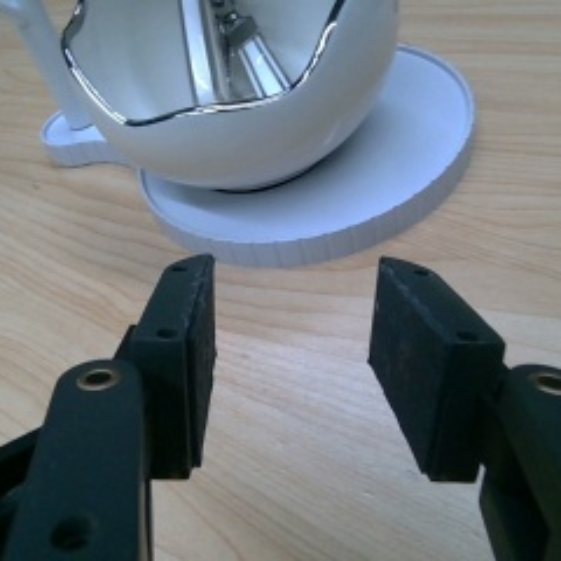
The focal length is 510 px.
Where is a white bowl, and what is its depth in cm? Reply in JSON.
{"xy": [216, 134], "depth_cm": 17.7}
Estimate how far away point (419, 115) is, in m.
0.236
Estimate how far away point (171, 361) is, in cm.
7.4
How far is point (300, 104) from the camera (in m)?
0.173
